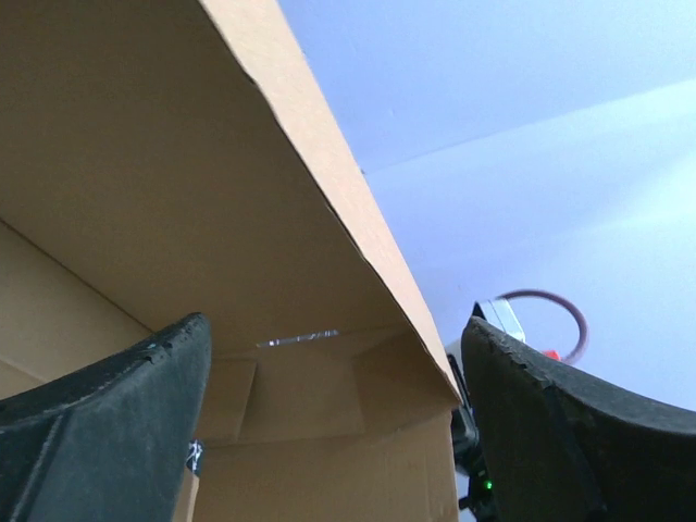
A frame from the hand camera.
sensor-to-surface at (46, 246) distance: 24.5 cm.
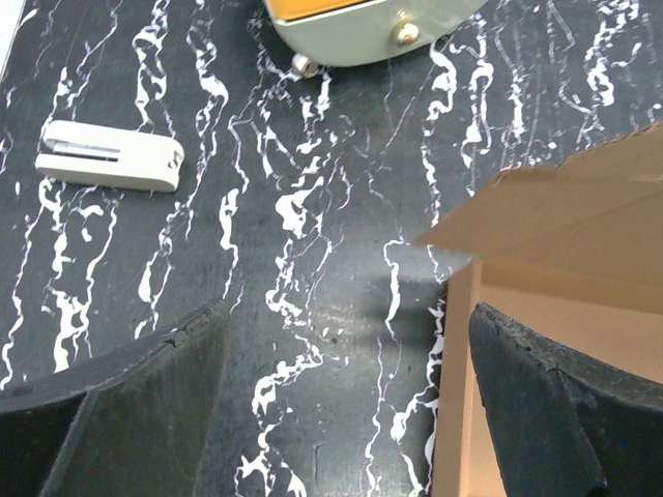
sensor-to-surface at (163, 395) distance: 9.8 cm.
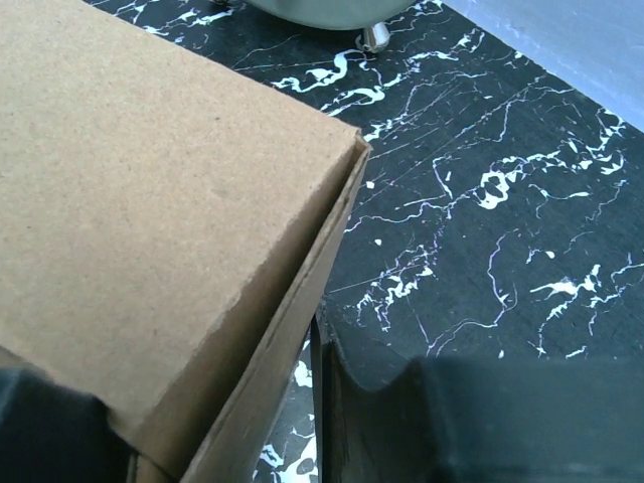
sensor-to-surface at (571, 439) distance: 3.1 cm.
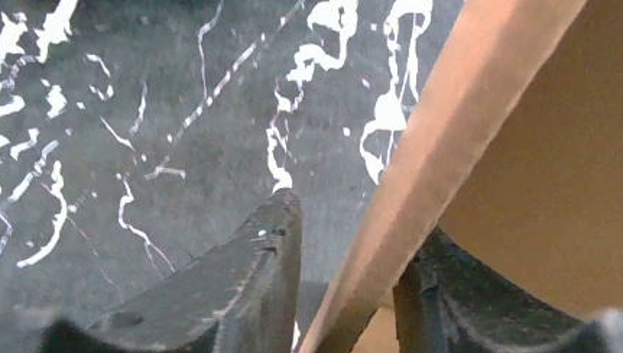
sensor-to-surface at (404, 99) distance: 27.3 cm.
